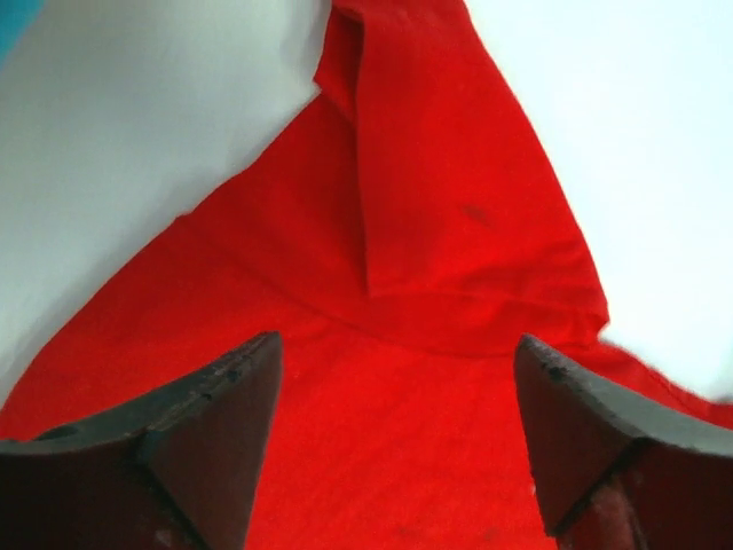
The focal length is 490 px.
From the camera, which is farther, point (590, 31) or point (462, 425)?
point (462, 425)

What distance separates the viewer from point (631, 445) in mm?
70

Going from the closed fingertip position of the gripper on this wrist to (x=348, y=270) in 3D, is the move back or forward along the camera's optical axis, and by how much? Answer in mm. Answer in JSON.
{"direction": "forward", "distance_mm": 52}

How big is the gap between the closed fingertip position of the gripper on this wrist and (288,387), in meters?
0.074

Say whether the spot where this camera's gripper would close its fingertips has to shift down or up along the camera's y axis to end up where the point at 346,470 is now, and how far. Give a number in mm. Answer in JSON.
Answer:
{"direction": "down", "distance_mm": 69}

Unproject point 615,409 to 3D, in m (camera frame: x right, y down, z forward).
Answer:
(0.044, 0.024, 0.084)

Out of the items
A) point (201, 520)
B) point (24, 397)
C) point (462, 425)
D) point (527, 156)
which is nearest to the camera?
point (201, 520)

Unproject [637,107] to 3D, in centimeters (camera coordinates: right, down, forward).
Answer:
(13.1, -8.1, 22.8)

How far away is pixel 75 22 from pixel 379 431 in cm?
18.9

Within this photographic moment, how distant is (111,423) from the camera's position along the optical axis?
81 millimetres

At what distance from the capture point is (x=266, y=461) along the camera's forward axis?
8.27 inches

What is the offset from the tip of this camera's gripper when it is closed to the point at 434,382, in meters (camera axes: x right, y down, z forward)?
(0.024, 0.030, 0.080)

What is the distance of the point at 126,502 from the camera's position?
0.070m

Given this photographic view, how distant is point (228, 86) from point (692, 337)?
29.0 centimetres

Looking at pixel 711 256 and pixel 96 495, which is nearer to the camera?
pixel 96 495

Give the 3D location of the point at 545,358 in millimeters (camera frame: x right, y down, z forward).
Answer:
(43, 20, 116)

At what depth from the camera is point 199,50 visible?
16.5cm

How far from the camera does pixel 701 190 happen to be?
0.843 feet

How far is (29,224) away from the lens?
163mm

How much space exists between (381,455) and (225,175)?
14.2 centimetres

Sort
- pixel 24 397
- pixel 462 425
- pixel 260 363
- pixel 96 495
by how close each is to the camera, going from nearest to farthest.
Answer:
1. pixel 96 495
2. pixel 260 363
3. pixel 24 397
4. pixel 462 425

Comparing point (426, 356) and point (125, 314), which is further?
point (426, 356)

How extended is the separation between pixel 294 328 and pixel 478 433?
11.4 cm

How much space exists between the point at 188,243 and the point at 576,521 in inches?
5.78

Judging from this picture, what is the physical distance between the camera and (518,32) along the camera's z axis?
0.653 ft

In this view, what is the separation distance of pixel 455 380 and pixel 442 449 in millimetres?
37

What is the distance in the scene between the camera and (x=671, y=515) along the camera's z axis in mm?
59
